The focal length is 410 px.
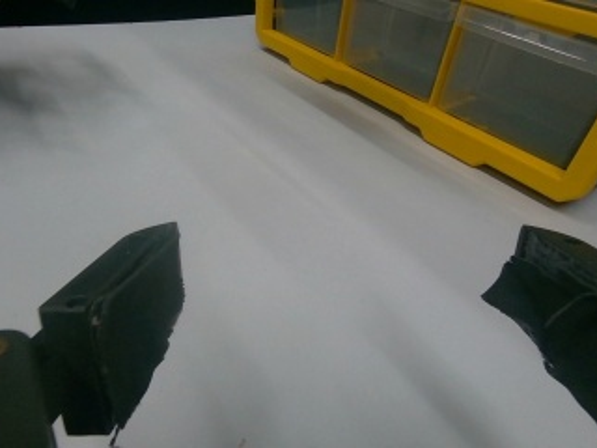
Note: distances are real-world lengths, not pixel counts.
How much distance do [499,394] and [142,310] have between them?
0.522 ft

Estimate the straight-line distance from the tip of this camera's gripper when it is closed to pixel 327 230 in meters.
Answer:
0.132

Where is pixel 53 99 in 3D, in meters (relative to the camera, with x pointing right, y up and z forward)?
(-0.207, 0.105, 0.343)

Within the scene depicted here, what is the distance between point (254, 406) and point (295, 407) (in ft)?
0.053

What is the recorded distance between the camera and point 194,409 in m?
0.155

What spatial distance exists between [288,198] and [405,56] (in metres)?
0.185

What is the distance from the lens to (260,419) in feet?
0.506

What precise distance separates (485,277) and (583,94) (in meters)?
0.138

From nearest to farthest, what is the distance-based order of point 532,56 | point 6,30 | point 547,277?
1. point 547,277
2. point 532,56
3. point 6,30

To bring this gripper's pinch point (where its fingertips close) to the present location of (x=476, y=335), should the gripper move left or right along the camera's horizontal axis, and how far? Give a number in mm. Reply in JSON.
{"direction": "right", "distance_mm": 76}

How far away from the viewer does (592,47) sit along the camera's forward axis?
237 mm

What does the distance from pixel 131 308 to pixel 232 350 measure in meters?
0.112

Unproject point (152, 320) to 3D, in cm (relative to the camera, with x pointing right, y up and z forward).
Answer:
(-2.8, -1.9, 7.8)

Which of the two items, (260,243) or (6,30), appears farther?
(6,30)

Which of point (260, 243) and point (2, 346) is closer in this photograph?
point (2, 346)

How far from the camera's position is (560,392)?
0.174 m

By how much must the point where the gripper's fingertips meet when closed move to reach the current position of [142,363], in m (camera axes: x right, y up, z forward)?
(-0.039, -0.019, -0.037)

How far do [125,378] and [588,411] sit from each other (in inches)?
3.24

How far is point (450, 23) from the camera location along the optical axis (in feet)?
1.002

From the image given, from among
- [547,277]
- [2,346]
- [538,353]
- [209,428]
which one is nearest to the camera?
[2,346]

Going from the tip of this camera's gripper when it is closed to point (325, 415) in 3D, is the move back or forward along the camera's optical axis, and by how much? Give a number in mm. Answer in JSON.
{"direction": "forward", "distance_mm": 45}

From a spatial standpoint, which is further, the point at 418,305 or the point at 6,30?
the point at 6,30

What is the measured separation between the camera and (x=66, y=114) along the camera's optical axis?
0.324 metres

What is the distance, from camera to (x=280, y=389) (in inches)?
6.48

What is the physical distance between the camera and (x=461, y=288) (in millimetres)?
217

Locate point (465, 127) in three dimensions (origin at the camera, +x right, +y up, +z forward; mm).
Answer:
(132, 76, 319)

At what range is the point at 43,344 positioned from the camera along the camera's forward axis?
0.064 metres
